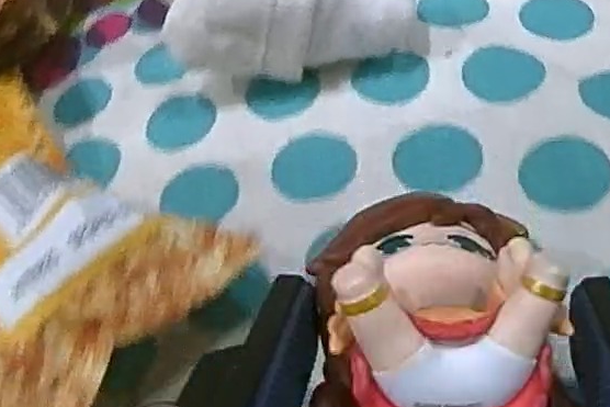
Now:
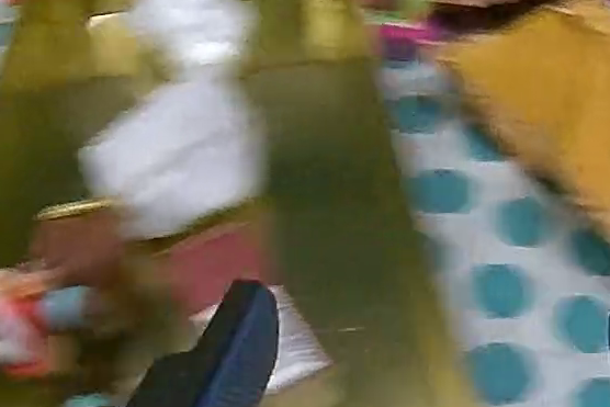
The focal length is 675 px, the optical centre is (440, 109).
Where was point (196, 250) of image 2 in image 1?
out of view
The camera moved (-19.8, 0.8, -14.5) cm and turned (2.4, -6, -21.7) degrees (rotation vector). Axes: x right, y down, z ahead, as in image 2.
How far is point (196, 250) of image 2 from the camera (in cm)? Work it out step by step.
Match in image 1: out of view, so can't triangulate
Depth by eye ≈ 20.4 cm
